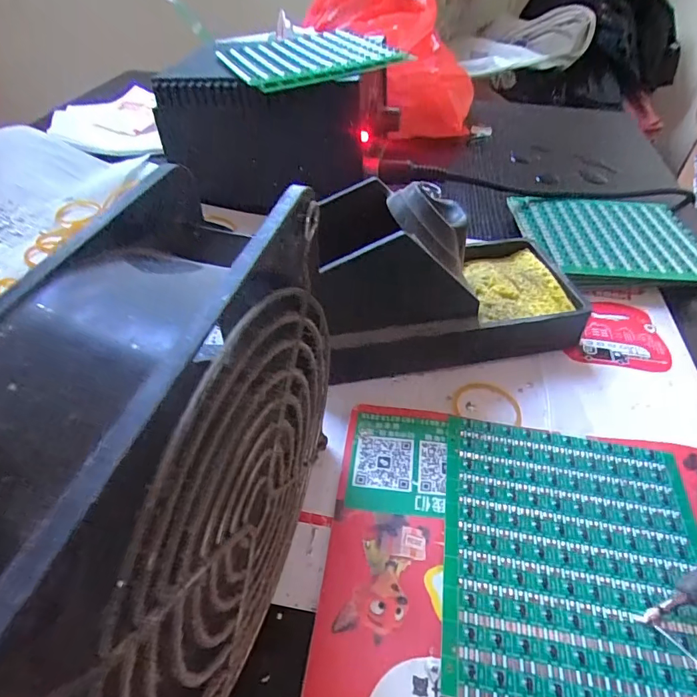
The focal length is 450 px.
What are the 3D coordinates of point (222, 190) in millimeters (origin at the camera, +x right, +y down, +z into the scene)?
(-89, -112, 317)

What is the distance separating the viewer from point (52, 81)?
61.2 cm

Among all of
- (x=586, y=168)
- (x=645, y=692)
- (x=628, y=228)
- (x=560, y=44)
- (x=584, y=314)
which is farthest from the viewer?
(x=560, y=44)

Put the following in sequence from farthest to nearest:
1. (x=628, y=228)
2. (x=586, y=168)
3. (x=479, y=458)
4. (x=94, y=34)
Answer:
(x=94, y=34), (x=586, y=168), (x=628, y=228), (x=479, y=458)

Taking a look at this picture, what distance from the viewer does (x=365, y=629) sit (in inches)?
5.73

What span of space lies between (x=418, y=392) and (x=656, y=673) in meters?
0.13

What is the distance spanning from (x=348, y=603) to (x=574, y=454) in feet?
0.36

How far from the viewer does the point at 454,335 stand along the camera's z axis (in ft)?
0.70

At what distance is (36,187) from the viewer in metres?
0.32

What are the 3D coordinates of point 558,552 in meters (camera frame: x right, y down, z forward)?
(0.076, 0.074, 0.162)

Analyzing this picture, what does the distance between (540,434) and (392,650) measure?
10.5cm

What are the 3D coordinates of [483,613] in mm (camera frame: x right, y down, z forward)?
(44, 87, 147)

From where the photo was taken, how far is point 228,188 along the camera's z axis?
31.6cm

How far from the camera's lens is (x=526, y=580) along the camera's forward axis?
15.5cm

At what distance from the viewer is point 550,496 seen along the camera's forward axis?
0.579ft

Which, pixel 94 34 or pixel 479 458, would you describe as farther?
pixel 94 34

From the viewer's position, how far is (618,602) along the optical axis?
0.15 meters

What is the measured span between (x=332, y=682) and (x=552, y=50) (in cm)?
135.8

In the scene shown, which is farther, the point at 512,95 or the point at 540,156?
the point at 512,95

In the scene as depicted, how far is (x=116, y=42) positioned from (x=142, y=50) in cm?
3.5

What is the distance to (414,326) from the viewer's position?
21.2 centimetres

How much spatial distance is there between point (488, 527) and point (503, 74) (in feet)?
3.93

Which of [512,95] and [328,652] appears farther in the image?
[512,95]
